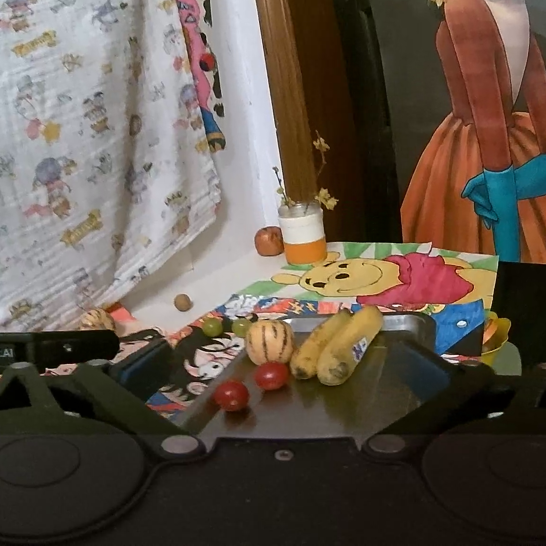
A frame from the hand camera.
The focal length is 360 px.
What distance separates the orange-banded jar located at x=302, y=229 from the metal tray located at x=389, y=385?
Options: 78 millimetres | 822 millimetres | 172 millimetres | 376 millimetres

376 millimetres

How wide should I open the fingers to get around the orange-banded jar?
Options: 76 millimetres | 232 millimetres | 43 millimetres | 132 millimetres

76 millimetres

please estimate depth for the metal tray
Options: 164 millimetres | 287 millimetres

287 millimetres

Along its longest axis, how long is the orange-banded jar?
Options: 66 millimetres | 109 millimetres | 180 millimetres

109 millimetres

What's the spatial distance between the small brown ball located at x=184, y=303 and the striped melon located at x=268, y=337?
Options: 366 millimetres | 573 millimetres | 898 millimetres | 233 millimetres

233 millimetres

